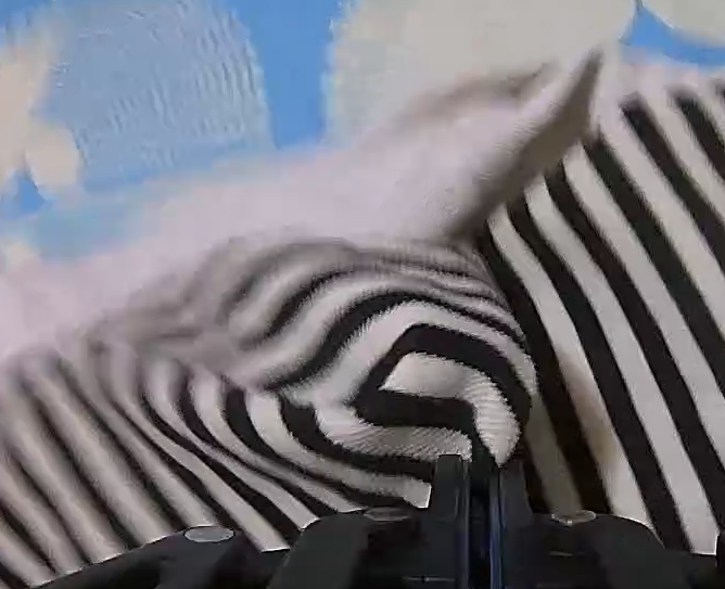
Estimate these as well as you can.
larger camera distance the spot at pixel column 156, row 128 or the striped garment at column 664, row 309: spot at pixel column 156, row 128
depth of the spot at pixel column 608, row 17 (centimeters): 30.3
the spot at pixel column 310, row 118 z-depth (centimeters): 33.6
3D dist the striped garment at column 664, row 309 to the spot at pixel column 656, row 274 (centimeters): 1.1
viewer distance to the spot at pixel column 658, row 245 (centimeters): 21.6
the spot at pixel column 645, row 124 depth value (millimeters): 232
